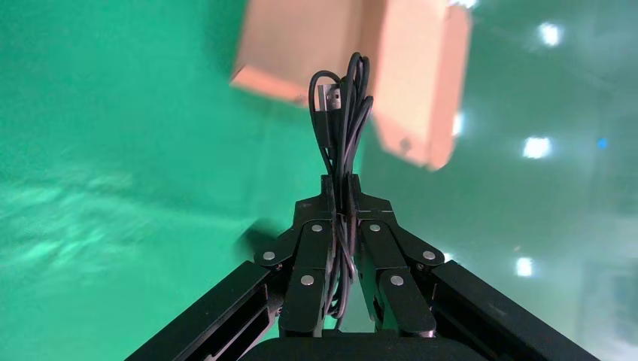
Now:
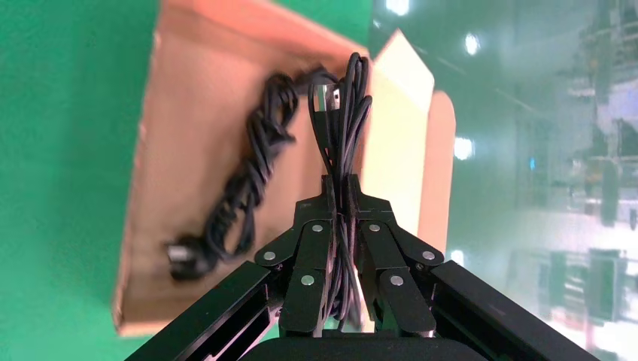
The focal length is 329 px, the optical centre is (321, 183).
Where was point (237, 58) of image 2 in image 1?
out of view
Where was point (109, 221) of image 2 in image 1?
[238, 36]
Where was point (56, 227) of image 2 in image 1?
[214, 32]
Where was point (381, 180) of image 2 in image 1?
[403, 48]
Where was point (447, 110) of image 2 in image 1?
[464, 17]
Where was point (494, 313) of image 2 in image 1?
on the gripper
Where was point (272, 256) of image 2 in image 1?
on the gripper
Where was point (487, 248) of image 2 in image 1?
[503, 139]
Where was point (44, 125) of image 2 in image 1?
out of view
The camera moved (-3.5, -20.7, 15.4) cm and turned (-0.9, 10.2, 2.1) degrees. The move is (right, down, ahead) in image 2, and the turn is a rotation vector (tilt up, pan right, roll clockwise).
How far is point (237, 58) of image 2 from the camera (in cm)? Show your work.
Match in image 1: out of view, so can't triangulate
Depth by eye ≈ 26.7 cm
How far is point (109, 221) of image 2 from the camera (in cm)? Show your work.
Match in image 1: (238, 36)
Lens distortion: small
Without the rotation = (238, 36) rotated by (0.9, -10.2, -2.1) degrees = (165, 24)
Shift in y = 24 - 221 = -197 px
Pixels from centre = 24 - 183 = -159 px
Depth = (focal length × move down - pixels from centre × move ahead) / shift = (329 × (-20.7) - (-159) × 15.4) / (-197) = (-6810.3 - (-2448.6)) / (-197) = -4361.7 / (-197) = 22.1 cm
